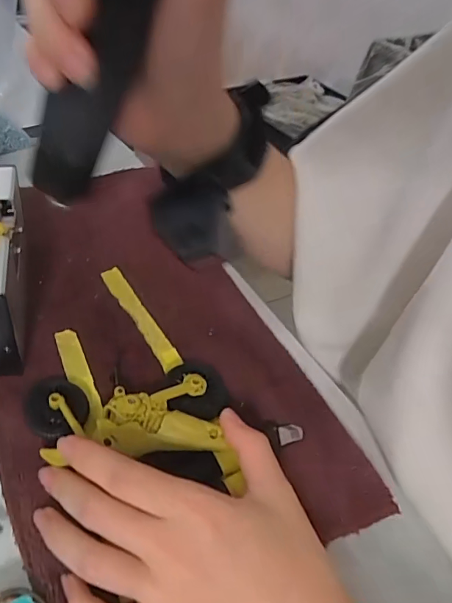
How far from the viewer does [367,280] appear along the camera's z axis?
1.052ft

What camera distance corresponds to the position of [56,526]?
0.664ft

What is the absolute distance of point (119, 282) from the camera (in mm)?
331

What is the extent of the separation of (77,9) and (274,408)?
236 mm

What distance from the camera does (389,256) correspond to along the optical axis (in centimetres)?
30.6

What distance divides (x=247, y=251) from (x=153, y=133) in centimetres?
17.2

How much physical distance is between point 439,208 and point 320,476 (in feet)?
0.52

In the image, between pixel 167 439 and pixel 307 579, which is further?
pixel 167 439

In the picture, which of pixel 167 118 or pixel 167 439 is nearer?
pixel 167 118

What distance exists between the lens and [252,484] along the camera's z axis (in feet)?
0.76

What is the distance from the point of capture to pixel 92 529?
0.20 m

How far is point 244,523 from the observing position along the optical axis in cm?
20.5

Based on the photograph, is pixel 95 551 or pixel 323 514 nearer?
pixel 95 551

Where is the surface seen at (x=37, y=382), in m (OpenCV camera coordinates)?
(-0.119, 0.050, 0.257)

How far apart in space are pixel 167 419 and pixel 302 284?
14.6cm

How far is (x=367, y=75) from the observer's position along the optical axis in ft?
4.20

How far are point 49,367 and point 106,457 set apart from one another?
0.292 feet

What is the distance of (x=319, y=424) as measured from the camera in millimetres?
289

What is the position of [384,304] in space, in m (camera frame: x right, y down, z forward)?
(0.091, 0.001, 0.321)

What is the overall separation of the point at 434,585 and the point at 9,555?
212 millimetres

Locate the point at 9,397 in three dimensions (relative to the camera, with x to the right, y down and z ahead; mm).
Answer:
(-132, 58, 244)
